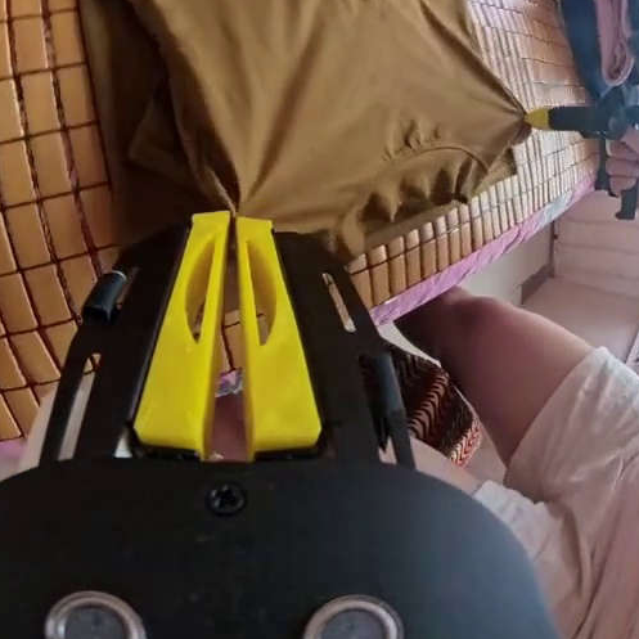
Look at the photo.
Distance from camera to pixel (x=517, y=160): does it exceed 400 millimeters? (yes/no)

yes

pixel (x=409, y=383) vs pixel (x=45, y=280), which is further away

Pixel (x=409, y=383) lies farther out.

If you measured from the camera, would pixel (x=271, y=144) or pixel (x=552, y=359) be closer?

Pixel (x=271, y=144), by the look of it.

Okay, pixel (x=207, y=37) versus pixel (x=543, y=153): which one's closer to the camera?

It's pixel (x=207, y=37).

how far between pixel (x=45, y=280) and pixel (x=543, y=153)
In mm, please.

Around 782 millimeters.

